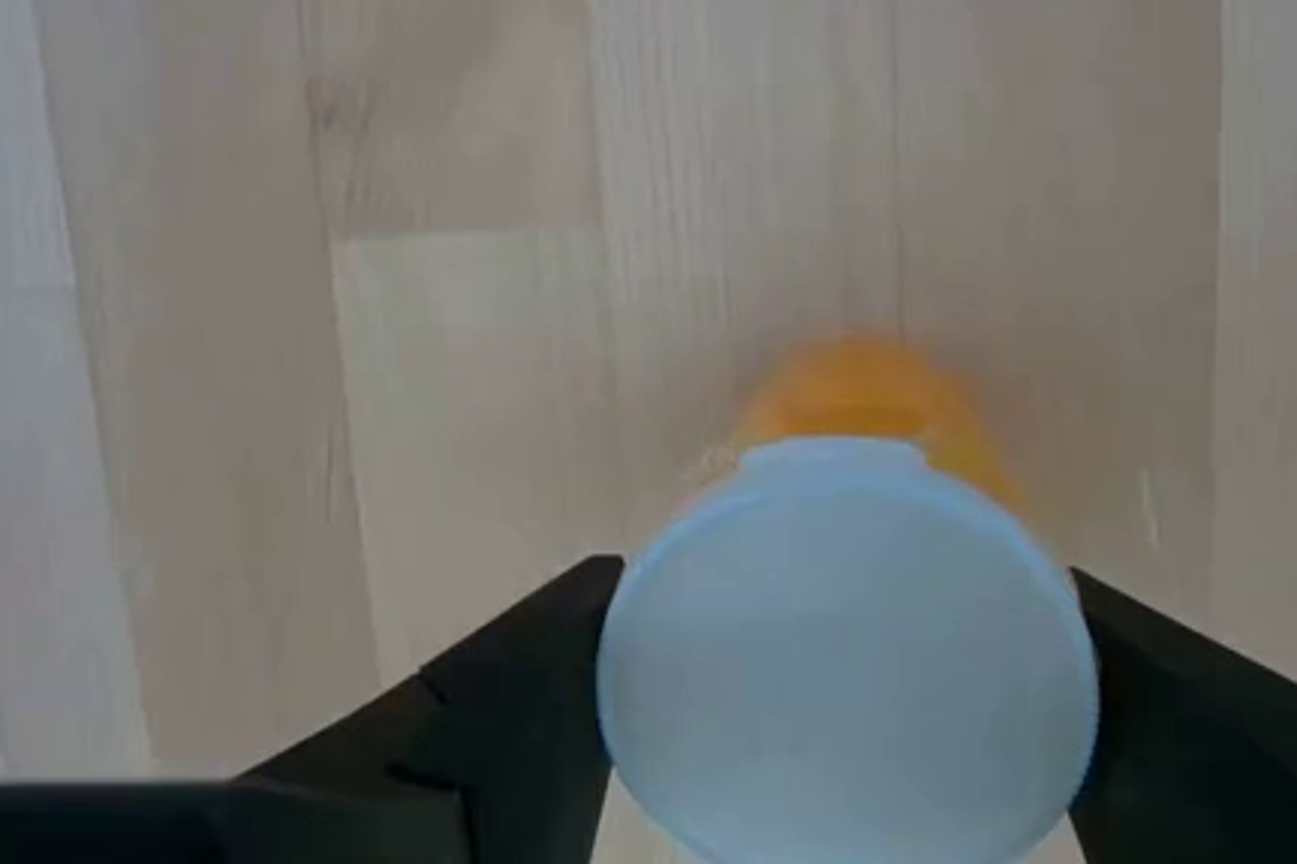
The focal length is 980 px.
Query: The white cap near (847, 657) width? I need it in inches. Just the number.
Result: 1.7
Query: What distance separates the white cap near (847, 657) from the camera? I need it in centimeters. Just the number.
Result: 8.6
